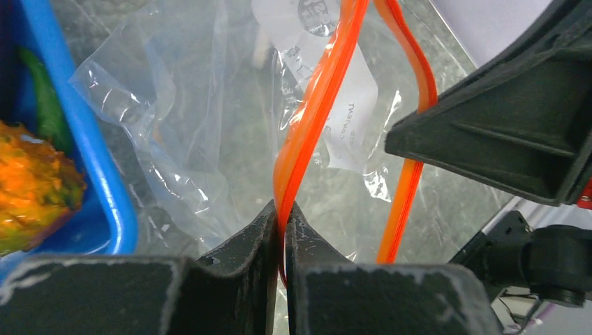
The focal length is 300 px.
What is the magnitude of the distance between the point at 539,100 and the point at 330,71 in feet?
0.298

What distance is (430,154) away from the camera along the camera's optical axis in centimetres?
15.4

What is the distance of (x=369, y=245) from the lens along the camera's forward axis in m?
0.408

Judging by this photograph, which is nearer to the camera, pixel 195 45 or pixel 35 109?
pixel 35 109

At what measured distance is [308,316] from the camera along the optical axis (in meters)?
0.031

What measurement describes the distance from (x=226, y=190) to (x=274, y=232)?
27.1cm

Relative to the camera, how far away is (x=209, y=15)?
42.3 cm

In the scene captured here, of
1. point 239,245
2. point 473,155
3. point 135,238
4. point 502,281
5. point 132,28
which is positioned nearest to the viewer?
point 239,245

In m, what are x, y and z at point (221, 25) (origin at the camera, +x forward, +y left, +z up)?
(0.424, 0.104, 0.204)

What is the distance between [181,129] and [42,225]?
0.173 metres

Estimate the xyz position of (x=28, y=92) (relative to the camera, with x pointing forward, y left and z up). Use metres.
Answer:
(0.321, 0.288, 0.083)

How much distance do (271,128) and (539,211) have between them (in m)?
0.480

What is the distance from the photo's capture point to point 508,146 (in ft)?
0.451

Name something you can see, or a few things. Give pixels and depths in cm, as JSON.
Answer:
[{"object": "orange pineapple", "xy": [28, 188], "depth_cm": 23.1}]

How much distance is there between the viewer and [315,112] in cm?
11.0

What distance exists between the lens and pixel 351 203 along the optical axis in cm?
41.6

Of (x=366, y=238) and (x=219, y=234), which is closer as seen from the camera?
(x=219, y=234)

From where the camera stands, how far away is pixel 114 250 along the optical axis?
0.697 feet
